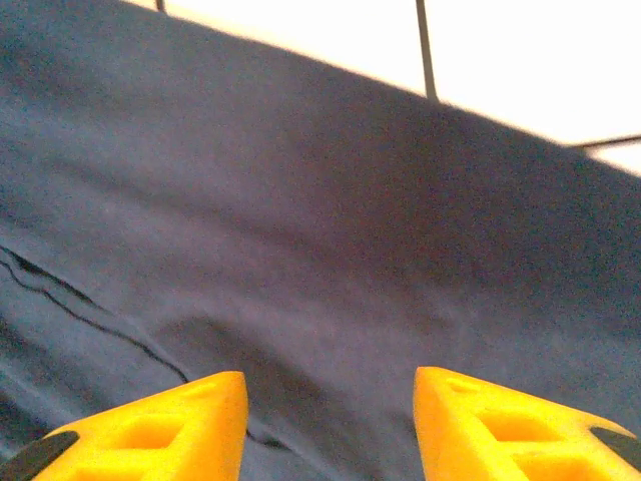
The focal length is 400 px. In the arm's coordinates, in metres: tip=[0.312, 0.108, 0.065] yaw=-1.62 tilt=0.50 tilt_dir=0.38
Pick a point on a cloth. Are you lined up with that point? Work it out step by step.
Cloth: at (223, 202)
Spot straight below the gripper: (360, 334)
Error right in the picture: about -0.053 m
Error up in the picture: about 0.050 m
Picture right, in the arm's axes = (cos(yaw), sin(yaw)) = (cos(-1.62), sin(-1.62)) = (-0.049, -0.999)
Picture up, in the arm's axes = (-sin(yaw), cos(yaw)) = (0.999, -0.049)
Move = error right * picture right + error up * picture up = -0.053 * (-0.049, -0.999) + 0.050 * (0.999, -0.049) = (0.053, 0.050) m
Target = tip + move = (0.312, 0.108) + (0.053, 0.050) = (0.365, 0.158) m
Distance to move = sqrt(0.053^2 + 0.050^2) = 0.073 m
Lined up (within 0.02 m)? 0.073 >= 0.02, so no
